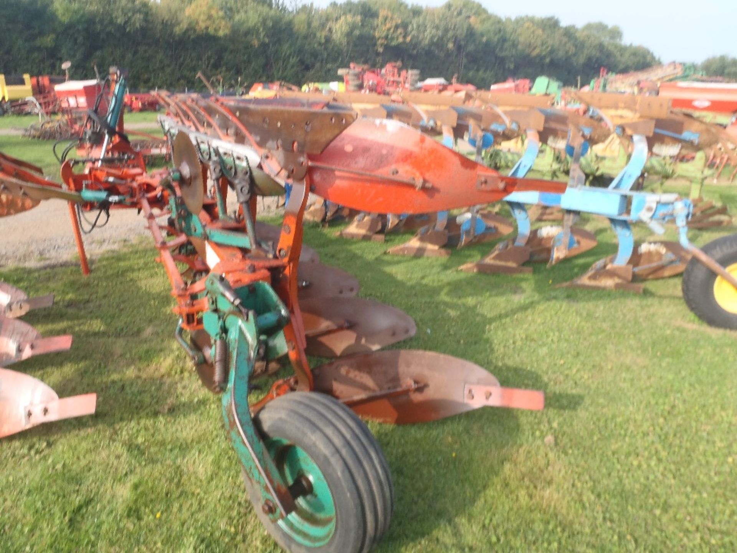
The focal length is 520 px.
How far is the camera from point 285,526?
202 centimetres

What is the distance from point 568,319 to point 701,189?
19.7 feet

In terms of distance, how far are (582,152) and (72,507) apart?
4964 millimetres

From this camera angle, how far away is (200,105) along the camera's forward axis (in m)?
2.79

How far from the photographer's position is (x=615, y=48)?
7656cm

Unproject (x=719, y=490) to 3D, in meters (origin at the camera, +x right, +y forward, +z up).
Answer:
(1.64, 2.40, -1.00)

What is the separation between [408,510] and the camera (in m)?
2.28

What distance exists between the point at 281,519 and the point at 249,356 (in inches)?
24.5

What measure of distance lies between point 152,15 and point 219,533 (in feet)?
126

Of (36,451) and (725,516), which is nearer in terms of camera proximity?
(725,516)

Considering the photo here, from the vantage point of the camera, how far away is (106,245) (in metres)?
6.04

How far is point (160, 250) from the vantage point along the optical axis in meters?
3.23

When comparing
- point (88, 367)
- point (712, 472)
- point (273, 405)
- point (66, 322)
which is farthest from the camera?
point (66, 322)

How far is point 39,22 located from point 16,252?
3136 cm

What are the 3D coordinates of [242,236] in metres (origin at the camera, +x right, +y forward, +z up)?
(-0.66, 2.69, 0.21)

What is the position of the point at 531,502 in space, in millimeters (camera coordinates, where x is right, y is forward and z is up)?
(737, 2324, -1017)

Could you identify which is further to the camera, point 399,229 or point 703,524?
point 399,229

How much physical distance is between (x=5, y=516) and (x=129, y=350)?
4.89ft

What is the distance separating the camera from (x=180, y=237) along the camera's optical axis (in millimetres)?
3562

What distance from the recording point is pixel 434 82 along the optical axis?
21688 mm

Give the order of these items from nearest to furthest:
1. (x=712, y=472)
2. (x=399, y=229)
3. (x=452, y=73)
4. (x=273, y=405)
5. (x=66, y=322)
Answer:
(x=273, y=405) → (x=712, y=472) → (x=66, y=322) → (x=399, y=229) → (x=452, y=73)

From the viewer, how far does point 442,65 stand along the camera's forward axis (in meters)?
52.2
